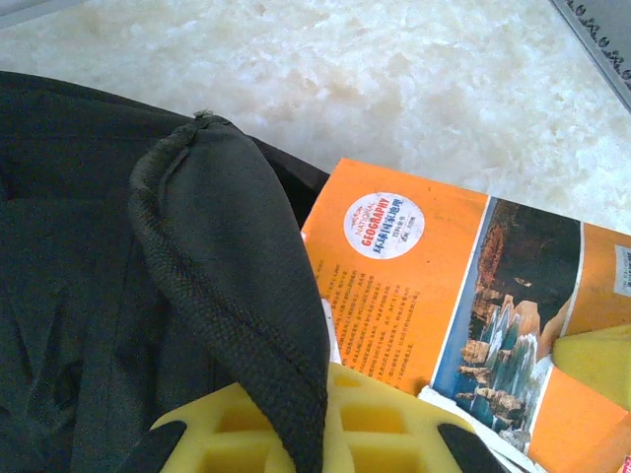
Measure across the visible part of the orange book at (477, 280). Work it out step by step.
Actual size ≈ 12.0 cm
Opposite edges: (445, 395), (500, 199)
Size in the image = √((500 - 445)² + (395 - 199)²) = 204 px
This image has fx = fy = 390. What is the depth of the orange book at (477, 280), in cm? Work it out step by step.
Depth = focal length × actual size / size in the image = 390 × 12.0 / 204 = 22.9 cm
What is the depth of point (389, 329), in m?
0.220
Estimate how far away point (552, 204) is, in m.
0.457
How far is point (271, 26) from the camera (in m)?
0.453
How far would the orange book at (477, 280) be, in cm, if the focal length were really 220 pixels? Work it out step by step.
Depth = focal length × actual size / size in the image = 220 × 12.0 / 204 = 12.9 cm
